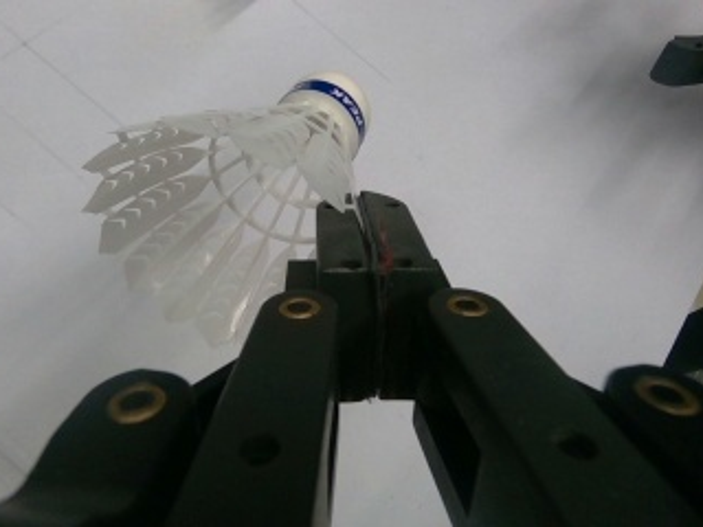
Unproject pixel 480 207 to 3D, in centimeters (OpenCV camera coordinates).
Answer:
(6.8, -3.0, 25.6)

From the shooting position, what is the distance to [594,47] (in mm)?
314

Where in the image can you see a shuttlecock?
(229, 198)

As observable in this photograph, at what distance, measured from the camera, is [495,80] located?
0.934ft

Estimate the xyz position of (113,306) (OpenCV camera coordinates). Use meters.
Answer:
(-0.099, 0.018, 0.194)

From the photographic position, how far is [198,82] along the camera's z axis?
0.234 m

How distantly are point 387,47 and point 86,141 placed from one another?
16.7 cm

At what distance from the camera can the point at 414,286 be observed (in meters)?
0.088

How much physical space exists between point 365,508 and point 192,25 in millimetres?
246

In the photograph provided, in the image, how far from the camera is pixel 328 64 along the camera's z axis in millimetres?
257

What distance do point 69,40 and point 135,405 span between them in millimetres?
232

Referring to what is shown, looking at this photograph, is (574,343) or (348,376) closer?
(348,376)

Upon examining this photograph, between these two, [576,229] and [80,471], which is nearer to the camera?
[80,471]

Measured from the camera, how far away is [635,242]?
277mm

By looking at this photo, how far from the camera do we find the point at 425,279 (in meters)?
0.088

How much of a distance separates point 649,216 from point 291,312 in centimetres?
28.0

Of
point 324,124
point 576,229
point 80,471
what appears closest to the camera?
point 80,471

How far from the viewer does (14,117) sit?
205 mm
